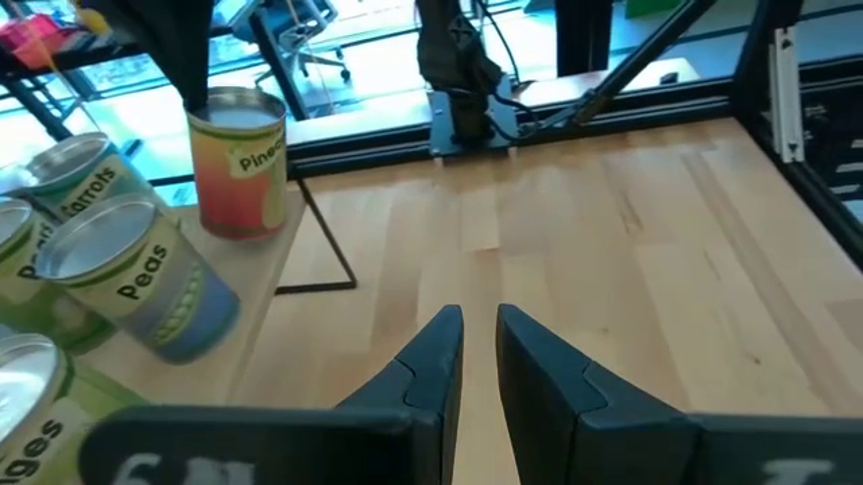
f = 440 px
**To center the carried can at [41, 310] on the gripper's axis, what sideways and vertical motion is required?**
left: 28.0 cm / down: 8.6 cm

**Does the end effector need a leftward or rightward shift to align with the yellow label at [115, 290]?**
left

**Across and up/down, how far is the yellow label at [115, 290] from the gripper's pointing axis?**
left: 19.1 cm / down: 5.1 cm

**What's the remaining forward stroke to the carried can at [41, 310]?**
16.4 cm

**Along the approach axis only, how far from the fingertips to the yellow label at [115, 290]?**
12.3 cm

